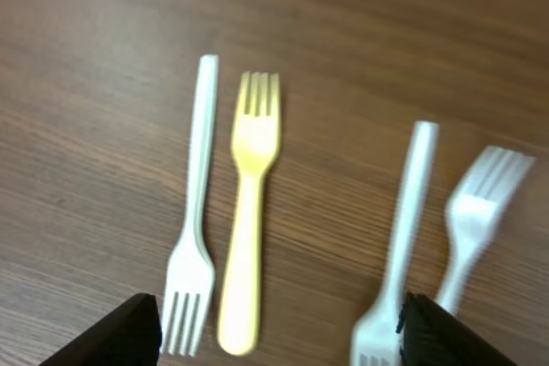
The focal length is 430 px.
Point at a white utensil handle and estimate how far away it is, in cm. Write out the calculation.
Position in the image: (423, 142)
Edges: (387, 308), (428, 123)
Span in pixels = sqrt((428 - 387)**2 + (308 - 123)**2) = 189 px
True span ~ 11.0 cm
Depth = focal length * true span / span in pixels = 430 * 11.0 / 189 = 25.0 cm
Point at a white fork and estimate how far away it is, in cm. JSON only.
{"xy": [188, 286], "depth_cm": 24.9}
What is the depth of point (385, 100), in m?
0.25
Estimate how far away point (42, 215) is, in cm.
25.4
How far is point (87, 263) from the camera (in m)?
0.25
